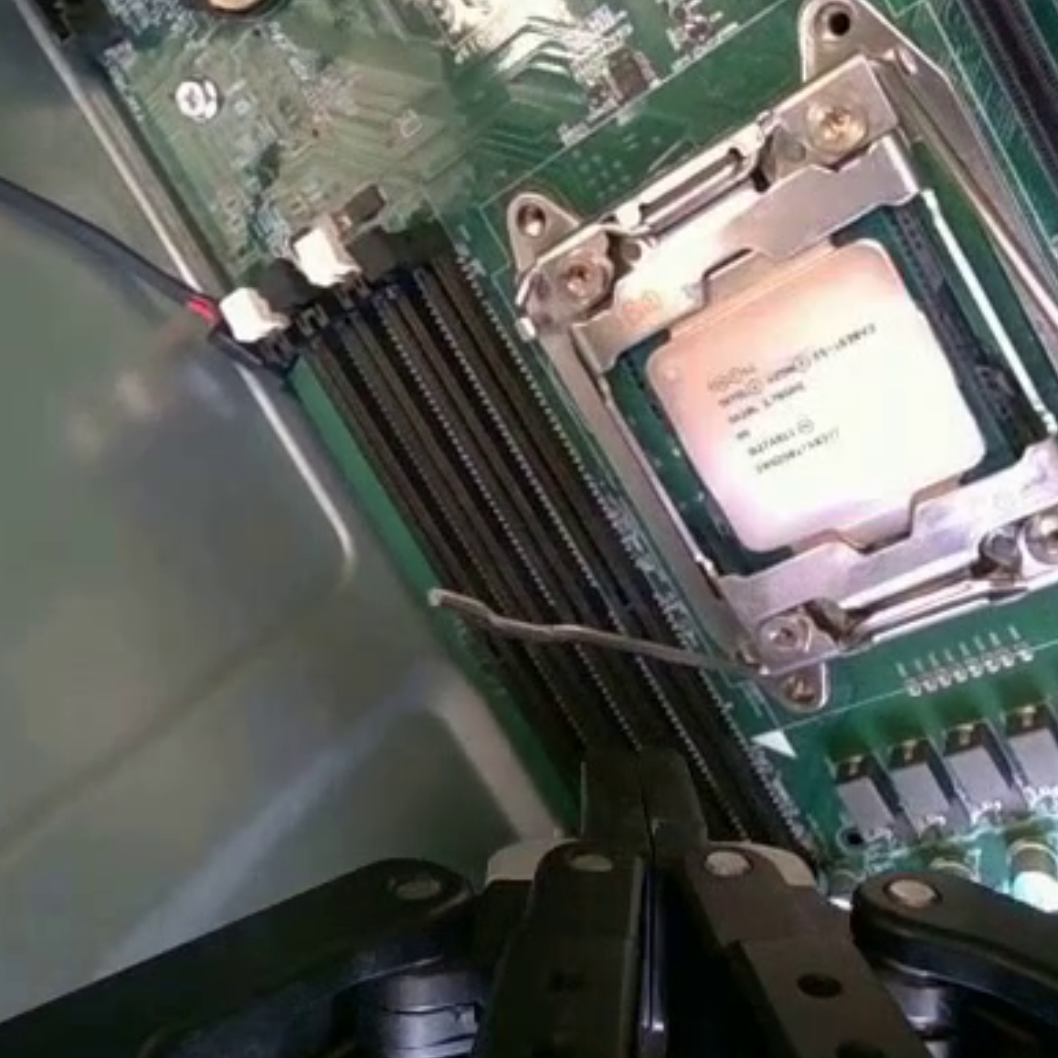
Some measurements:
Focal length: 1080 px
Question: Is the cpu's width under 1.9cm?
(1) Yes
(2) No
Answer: (2)

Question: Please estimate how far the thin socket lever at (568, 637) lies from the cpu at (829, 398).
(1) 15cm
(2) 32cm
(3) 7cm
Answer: (3)

